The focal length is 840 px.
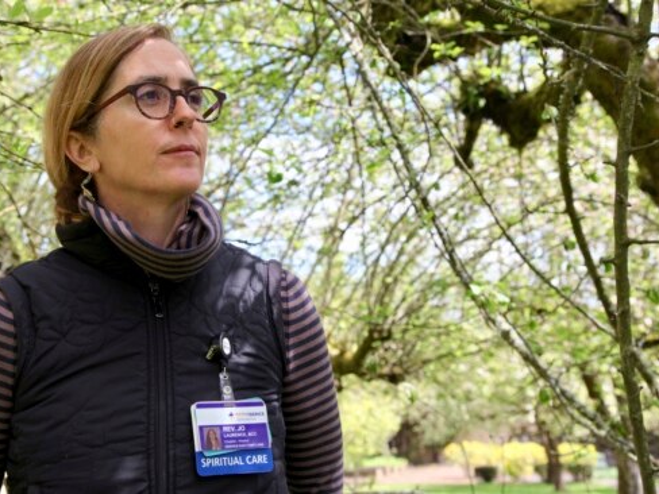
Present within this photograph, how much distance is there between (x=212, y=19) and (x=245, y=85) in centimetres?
55

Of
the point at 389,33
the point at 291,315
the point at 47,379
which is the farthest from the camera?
the point at 389,33

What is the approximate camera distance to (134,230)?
1311 mm

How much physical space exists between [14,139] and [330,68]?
2064 mm

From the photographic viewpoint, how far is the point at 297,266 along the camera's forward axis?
20.2ft

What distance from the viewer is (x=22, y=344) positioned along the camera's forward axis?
122cm

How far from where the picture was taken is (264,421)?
1297mm

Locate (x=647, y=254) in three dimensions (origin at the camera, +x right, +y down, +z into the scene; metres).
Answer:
(1.22, 0.03, 3.23)

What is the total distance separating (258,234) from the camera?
242 inches

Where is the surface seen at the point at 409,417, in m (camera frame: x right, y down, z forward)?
(2.13, 4.53, 22.36)

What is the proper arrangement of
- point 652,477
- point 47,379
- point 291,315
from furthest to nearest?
point 652,477
point 291,315
point 47,379

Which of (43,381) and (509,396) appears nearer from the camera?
(43,381)

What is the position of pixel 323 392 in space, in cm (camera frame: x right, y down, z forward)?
(-1, 25, 145)

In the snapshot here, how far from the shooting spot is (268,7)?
16.2ft

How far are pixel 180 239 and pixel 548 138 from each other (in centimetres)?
441

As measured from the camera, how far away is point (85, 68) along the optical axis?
1416 millimetres

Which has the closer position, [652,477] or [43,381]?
[43,381]

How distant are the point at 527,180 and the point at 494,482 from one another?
2136cm

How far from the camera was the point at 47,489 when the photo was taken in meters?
1.17

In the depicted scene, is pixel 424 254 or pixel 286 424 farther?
pixel 424 254

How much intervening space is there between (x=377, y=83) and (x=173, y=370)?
2452mm

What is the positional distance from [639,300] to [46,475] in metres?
5.71

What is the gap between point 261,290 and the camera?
1425 mm
